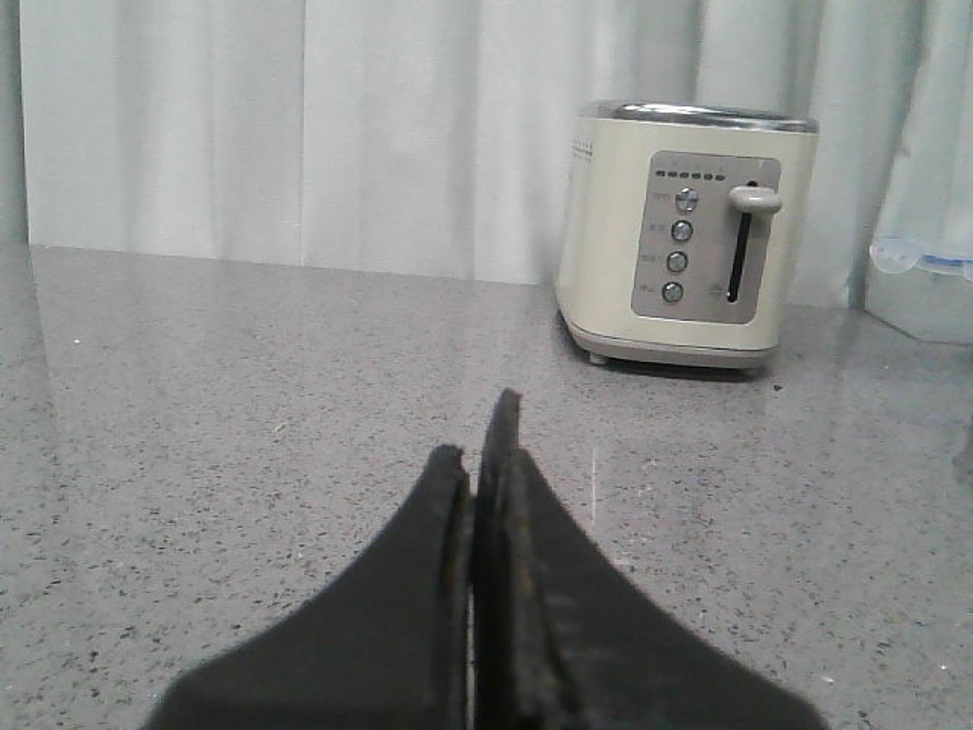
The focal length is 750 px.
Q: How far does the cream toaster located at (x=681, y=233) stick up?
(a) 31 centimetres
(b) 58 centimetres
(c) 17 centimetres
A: c
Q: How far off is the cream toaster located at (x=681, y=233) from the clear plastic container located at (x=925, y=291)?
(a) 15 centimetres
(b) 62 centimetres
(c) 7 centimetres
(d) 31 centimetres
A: d
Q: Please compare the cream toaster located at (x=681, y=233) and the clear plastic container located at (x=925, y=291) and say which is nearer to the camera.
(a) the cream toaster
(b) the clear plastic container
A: a
